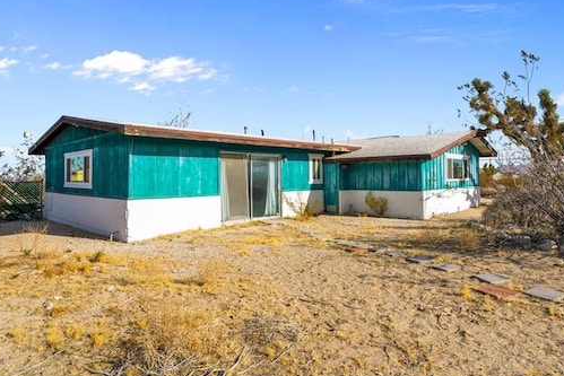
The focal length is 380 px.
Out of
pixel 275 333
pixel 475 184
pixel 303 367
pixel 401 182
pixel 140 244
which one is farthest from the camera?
pixel 475 184

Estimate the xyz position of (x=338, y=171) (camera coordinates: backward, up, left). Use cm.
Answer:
(-1587, 73, -241)

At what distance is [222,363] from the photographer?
346 cm

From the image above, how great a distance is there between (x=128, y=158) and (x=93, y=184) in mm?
2325

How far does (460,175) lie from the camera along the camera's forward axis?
16.7 m

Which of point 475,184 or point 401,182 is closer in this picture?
point 401,182

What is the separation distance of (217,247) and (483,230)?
7093 millimetres

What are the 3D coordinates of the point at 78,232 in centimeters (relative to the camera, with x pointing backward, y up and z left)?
(-1131, -130, 602)

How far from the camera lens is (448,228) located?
11.5 m

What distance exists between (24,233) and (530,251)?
42.5 ft

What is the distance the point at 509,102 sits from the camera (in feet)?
55.6

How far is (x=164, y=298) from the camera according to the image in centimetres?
520

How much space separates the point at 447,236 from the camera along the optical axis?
32.4ft

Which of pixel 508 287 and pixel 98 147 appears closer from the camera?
pixel 508 287

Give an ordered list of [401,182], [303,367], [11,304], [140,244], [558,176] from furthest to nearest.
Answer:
[401,182] > [140,244] > [558,176] > [11,304] > [303,367]

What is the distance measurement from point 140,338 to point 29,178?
21.2 metres

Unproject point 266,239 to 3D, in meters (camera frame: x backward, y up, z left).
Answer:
(-9.91, -1.36, 0.41)

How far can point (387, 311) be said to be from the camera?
15.4 ft

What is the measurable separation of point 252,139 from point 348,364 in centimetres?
946

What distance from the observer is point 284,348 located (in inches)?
147

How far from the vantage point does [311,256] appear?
7.93 meters

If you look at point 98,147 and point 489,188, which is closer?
point 98,147

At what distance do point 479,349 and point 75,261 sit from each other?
6914 millimetres
